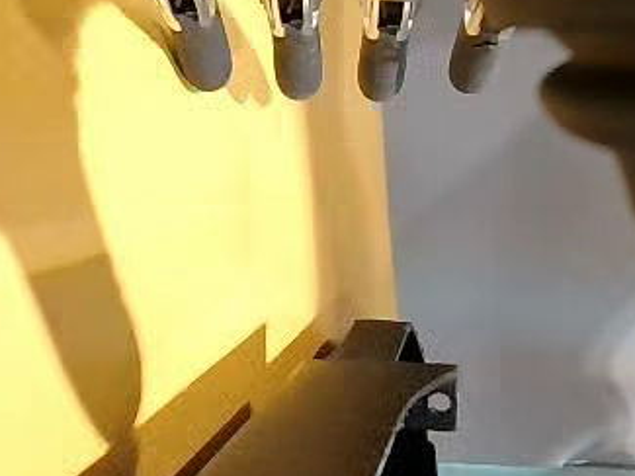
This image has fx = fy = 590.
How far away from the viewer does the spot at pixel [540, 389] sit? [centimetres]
~72.5 cm.

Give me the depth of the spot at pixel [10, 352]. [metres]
~0.104 m.

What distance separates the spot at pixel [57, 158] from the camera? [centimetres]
~11.4 cm.

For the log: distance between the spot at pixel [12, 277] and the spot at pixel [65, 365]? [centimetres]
~2.0 cm.

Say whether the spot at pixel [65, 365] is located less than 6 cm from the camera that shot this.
No.

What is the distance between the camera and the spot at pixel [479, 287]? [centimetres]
~71.6 cm.

